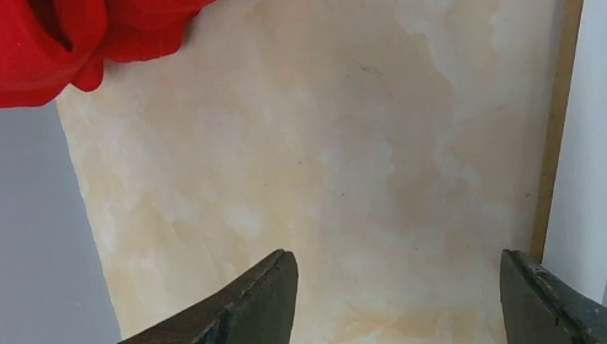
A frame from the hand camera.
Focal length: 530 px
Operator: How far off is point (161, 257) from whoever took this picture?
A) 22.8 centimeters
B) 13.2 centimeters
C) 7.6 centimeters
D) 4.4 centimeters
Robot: A
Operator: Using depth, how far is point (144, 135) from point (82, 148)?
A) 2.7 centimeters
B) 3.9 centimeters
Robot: B
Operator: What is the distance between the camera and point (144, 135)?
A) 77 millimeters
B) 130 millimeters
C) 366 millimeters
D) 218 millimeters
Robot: D
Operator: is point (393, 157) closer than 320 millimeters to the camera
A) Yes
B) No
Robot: A
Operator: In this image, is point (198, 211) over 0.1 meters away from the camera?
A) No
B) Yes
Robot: B
